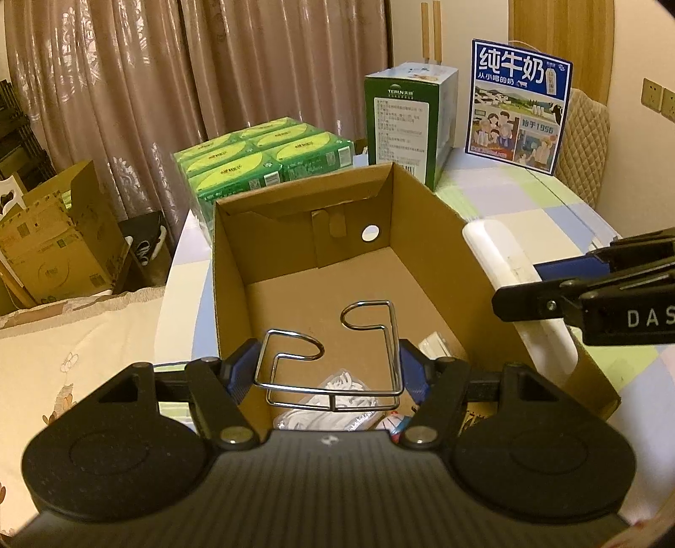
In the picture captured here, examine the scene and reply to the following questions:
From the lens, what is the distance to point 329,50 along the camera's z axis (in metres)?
1.13

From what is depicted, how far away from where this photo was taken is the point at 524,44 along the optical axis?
0.51 metres

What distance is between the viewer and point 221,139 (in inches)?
22.13

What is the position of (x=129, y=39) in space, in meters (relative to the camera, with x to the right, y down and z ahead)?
(-0.877, -0.995, 0.884)

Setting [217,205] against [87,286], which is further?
[87,286]

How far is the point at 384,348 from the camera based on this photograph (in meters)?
0.32

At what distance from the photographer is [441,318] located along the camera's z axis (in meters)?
0.34

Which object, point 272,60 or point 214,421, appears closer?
point 214,421

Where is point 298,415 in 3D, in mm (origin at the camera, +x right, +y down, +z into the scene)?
(-27, 131, 254)

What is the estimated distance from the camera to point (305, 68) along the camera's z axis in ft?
3.91

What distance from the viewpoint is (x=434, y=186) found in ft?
1.73

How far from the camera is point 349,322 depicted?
347 millimetres

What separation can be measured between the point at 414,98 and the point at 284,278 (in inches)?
13.47

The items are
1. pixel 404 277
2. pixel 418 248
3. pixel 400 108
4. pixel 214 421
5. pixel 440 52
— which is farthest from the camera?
pixel 440 52

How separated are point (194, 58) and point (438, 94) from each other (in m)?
1.11

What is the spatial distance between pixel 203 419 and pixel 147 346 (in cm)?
73.4

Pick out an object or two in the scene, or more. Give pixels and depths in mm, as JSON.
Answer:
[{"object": "cardboard box", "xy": [426, 236], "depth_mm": 329}]

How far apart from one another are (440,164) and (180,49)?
1192 millimetres
